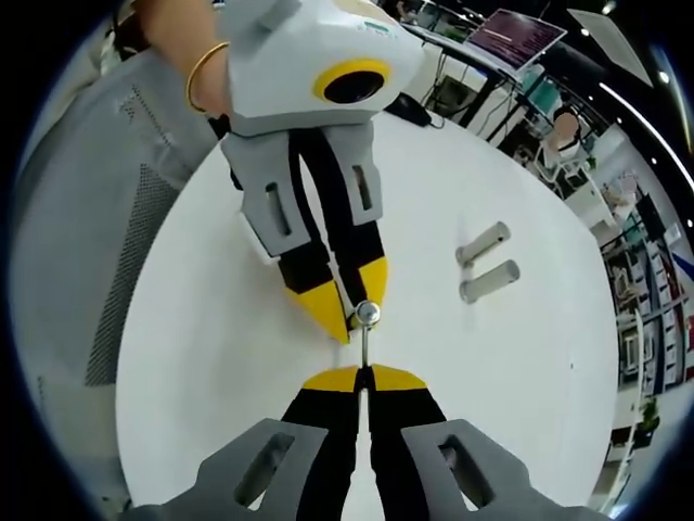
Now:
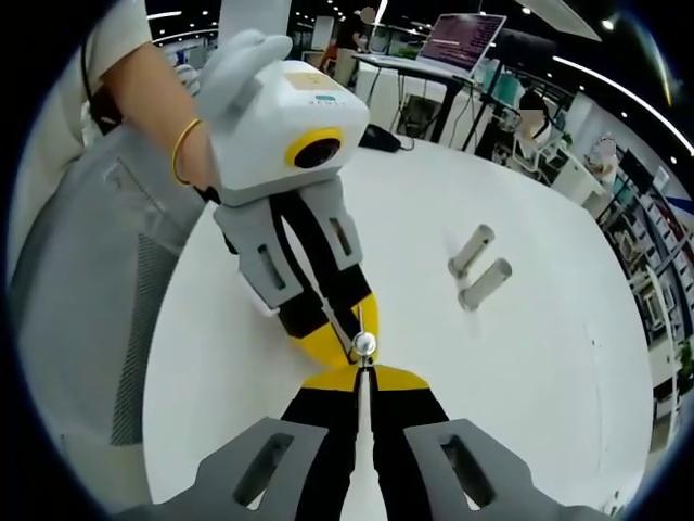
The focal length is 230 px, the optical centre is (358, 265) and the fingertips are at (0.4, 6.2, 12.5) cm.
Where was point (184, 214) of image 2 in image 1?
[193, 150]
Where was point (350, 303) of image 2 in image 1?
[359, 263]
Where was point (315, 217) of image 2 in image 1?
[337, 161]
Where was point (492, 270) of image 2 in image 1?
[500, 269]
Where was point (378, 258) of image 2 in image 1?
[395, 229]
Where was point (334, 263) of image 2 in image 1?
[350, 215]
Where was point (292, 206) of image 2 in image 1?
[313, 145]
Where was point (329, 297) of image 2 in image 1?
[336, 252]
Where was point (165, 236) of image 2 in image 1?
[169, 170]
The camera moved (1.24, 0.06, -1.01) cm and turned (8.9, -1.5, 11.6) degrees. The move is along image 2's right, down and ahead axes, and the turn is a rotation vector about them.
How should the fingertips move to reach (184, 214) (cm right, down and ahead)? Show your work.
Same point in image 1: (193, 150)
Lens distortion: too large to triangulate
Estimated depth: about 21.8 cm
Right of the camera: about -21.3 cm
Down from the camera: about -6.3 cm
From the fingertips = (right, down, depth) - fingertips = (-21.3, -6.3, 21.8) - (0.4, 6.2, 12.5) = (-21.7, -12.5, 9.3) cm
Between the fingers? no
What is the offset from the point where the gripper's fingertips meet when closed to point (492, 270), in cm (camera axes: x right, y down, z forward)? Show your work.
Same point in image 1: (500, 269)
Lens distortion: too large to triangulate
Estimated depth: about 17.7 cm
Right of the camera: about 11.7 cm
Down from the camera: about 0.4 cm
From the fingertips = (right, down, depth) - fingertips = (11.7, 0.4, 17.7) - (0.4, 6.2, 12.5) = (11.3, -5.8, 5.2) cm
Between the fingers? no
